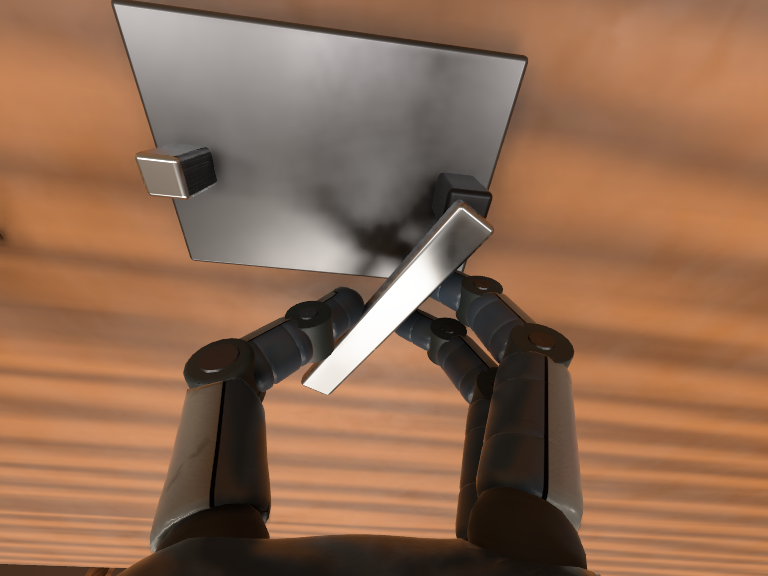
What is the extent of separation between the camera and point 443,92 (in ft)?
0.319

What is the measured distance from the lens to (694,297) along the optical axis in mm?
160

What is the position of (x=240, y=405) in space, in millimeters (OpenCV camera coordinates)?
(-33, 27, 66)

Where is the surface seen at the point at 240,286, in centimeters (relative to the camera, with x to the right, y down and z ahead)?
(-7.9, -0.1, 15.7)

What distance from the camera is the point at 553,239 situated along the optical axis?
0.140m

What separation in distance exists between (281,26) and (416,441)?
0.897ft

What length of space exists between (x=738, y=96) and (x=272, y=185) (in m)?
0.180

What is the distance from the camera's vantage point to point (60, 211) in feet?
0.438

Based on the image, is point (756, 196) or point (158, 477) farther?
point (158, 477)

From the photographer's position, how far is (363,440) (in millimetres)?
248

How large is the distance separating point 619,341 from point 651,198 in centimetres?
9.3

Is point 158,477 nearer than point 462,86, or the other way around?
point 462,86

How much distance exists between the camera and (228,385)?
69 millimetres

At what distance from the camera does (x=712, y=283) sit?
0.155 meters

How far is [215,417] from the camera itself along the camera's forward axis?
0.062 m

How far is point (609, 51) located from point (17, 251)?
27.6 centimetres

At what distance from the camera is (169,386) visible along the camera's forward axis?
0.207 m

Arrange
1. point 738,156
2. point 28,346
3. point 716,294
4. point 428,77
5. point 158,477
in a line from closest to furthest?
point 428,77 < point 738,156 < point 716,294 < point 28,346 < point 158,477

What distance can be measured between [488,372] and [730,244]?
0.512 ft

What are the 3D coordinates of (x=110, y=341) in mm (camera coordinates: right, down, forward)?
(-173, 34, 182)

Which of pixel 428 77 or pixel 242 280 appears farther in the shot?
pixel 242 280

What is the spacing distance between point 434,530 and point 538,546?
44.1cm

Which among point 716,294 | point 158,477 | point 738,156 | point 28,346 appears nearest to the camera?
point 738,156
